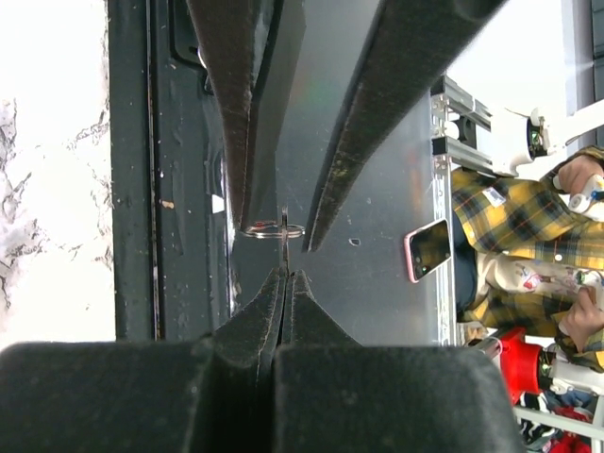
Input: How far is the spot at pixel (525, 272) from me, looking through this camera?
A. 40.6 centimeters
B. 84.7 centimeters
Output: B
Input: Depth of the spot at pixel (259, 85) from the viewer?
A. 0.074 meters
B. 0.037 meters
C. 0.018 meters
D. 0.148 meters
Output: A
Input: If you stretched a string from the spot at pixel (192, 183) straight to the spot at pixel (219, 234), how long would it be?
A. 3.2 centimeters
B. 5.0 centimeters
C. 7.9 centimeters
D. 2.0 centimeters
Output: B
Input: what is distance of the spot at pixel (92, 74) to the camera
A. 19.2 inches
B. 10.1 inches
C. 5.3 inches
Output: B
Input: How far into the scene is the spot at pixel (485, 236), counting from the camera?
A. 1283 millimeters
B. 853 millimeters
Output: B
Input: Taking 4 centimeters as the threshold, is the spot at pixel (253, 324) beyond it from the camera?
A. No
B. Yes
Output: B
